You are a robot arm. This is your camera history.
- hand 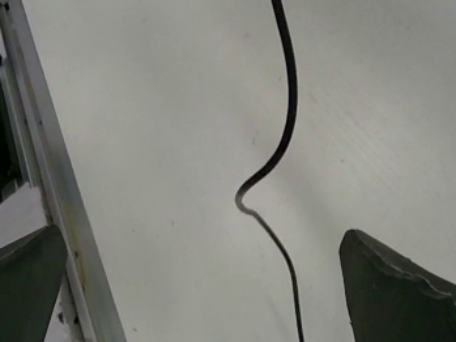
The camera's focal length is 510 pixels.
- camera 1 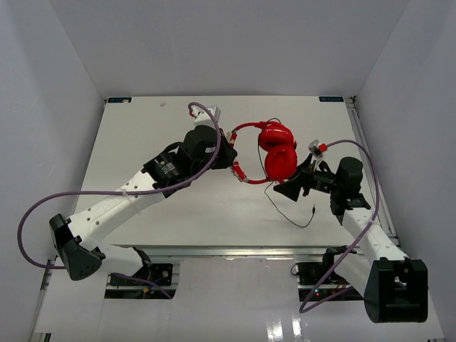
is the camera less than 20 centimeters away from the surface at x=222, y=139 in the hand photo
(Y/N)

N.

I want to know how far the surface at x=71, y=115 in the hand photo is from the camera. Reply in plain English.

Roughly 53.0 centimeters.

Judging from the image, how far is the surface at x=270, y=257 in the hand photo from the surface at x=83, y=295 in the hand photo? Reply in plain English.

approx 16.8 centimeters

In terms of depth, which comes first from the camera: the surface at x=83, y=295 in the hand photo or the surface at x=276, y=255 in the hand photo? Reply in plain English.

The nearer one is the surface at x=276, y=255 in the hand photo.

